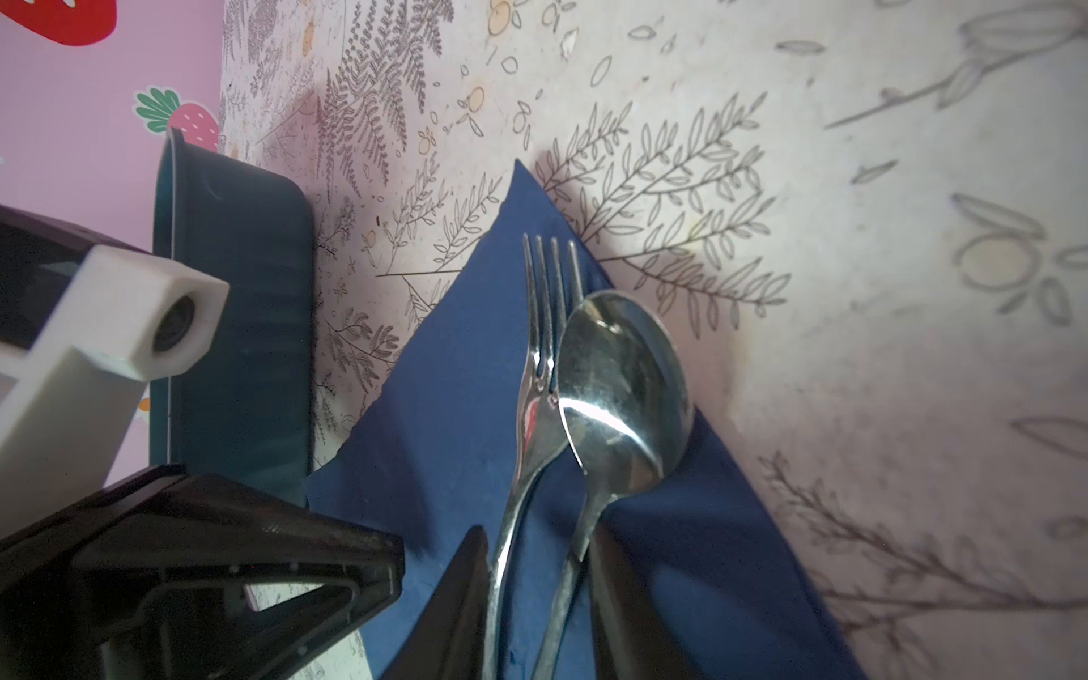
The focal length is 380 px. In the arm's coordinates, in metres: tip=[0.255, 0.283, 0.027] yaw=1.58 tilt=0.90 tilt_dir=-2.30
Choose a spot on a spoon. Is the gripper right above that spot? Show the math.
Spoon: pixel (625, 402)
Spot straight below the gripper: (562, 534)
Error right in the image ≈ 0.026 m
Error up in the image ≈ 0.036 m
Image right, in the arm's axes = (cos(yaw), sin(yaw)) = (cos(1.58), sin(1.58)) = (-0.009, 1.000)
Image up, in the arm's axes = (-sin(yaw), cos(yaw)) = (-1.000, -0.009)
Move = error right × image right + error up × image up = 0.026 × (-0.009, 1.000) + 0.036 × (-1.000, -0.009) = (-0.036, 0.026) m
Target = tip + move = (0.255, 0.283) + (-0.036, 0.026) = (0.219, 0.309) m
Distance to move = √((-0.036)² + 0.026²) = 0.044 m
Lined up (within 0.02 m)? 0.044 ≥ 0.02, so no
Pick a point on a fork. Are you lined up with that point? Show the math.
Fork: pixel (542, 435)
Spot straight below the gripper: (562, 534)
Error right in the image ≈ -0.004 m
Error up in the image ≈ 0.025 m
Image right, in the arm's axes = (cos(yaw), sin(yaw)) = (cos(1.58), sin(1.58)) = (-0.009, 1.000)
Image up, in the arm's axes = (-sin(yaw), cos(yaw)) = (-1.000, -0.009)
Move = error right × image right + error up × image up = -0.004 × (-0.009, 1.000) + 0.025 × (-1.000, -0.009) = (-0.025, -0.004) m
Target = tip + move = (0.255, 0.283) + (-0.025, -0.004) = (0.230, 0.279) m
Distance to move = √((-0.025)² + (-0.004)²) = 0.025 m
Lined up (within 0.02 m)? 0.025 ≥ 0.02, so no
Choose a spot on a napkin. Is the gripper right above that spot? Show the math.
Napkin: pixel (417, 477)
Spot straight below the gripper: (562, 534)
Error right in the image ≈ -0.073 m
Error up in the image ≈ 0.002 m
Image right, in the arm's axes = (cos(yaw), sin(yaw)) = (cos(1.58), sin(1.58)) = (-0.009, 1.000)
Image up, in the arm's axes = (-sin(yaw), cos(yaw)) = (-1.000, -0.009)
Move = error right × image right + error up × image up = -0.073 × (-0.009, 1.000) + 0.002 × (-1.000, -0.009) = (-0.001, -0.073) m
Target = tip + move = (0.255, 0.283) + (-0.001, -0.073) = (0.254, 0.210) m
Distance to move = √((-0.001)² + (-0.073)²) = 0.073 m
Lined up (within 0.02 m)? 0.073 ≥ 0.02, so no
